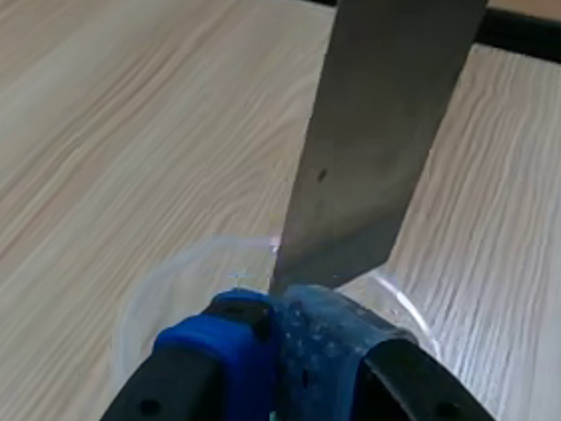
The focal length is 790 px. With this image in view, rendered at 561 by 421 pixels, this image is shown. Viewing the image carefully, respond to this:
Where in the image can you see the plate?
[428,20]

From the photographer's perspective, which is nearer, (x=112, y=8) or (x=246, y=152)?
(x=246, y=152)

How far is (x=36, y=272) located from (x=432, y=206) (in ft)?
0.698

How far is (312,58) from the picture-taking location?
1.828 feet

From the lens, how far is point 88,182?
0.413 m

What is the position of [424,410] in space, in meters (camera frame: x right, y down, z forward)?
(0.017, 0.023, 0.091)

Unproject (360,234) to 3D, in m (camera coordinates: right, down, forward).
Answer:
(0.019, 0.006, 0.190)

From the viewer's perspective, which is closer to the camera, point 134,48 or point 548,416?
point 548,416

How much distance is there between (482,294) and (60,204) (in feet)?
0.701

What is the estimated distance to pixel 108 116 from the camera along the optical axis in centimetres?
46.8

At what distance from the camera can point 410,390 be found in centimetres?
9.5

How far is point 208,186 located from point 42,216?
0.090 meters

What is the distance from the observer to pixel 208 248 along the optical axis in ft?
0.828

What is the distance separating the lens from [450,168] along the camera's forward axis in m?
0.468

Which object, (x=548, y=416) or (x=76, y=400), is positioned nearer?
(x=76, y=400)

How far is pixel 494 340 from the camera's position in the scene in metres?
0.360

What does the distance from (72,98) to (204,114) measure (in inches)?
3.18

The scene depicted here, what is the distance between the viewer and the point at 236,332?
111 millimetres
